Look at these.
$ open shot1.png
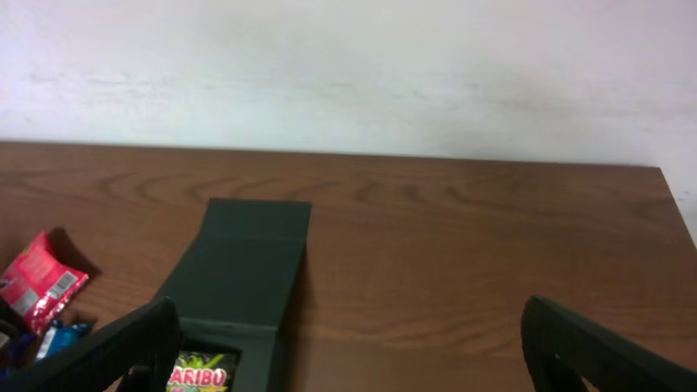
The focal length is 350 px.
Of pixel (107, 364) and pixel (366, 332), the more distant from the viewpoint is pixel (366, 332).
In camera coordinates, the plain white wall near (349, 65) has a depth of 573mm.
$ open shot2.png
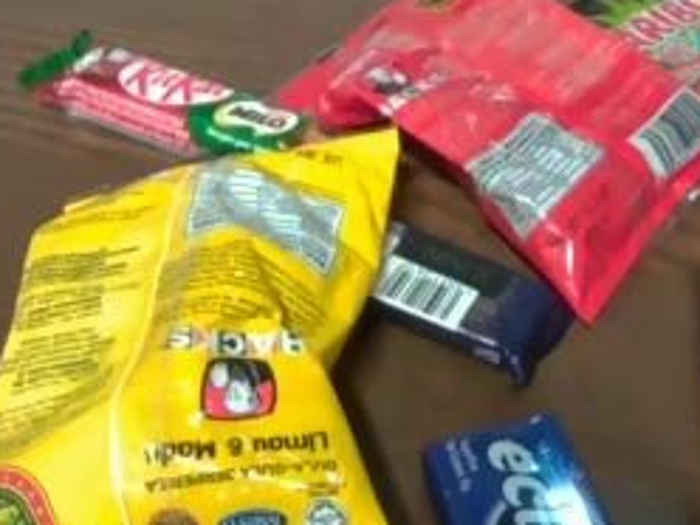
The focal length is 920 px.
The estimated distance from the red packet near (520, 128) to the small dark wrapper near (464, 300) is 69mm.
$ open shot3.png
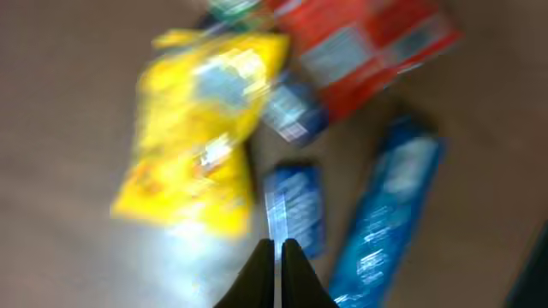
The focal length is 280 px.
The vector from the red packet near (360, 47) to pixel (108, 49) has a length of 217mm.
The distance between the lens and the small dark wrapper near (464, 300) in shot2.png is 277mm.
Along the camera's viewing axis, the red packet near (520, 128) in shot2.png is 307mm out.
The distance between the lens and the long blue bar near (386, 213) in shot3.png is 214mm.
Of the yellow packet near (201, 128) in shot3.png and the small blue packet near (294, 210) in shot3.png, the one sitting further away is the small blue packet.
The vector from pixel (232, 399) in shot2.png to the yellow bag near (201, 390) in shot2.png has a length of 7mm.
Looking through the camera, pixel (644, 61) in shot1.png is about 508mm away.
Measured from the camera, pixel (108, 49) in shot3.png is 246mm away.
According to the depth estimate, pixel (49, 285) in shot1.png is 573mm from the camera.
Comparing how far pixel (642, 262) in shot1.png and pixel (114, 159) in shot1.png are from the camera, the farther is pixel (114, 159) in shot1.png.
